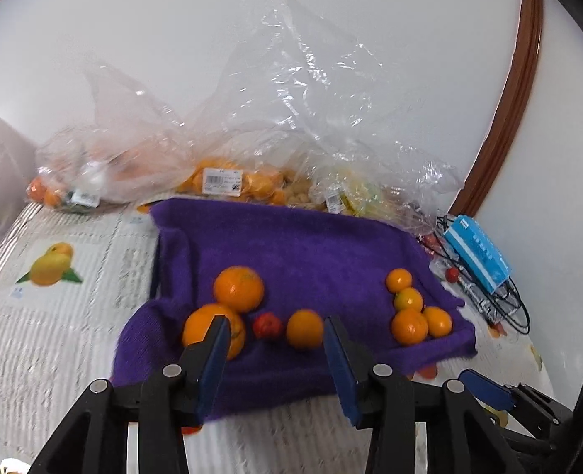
small red fruit (x, y)	[268, 326]
straight-line distance the spot at pixel [316, 256] to the spot at pixel [460, 385]	249 mm
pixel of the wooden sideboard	not found
spatial distance the spot at pixel [134, 93] to the spot at pixel [114, 146]	63 mm
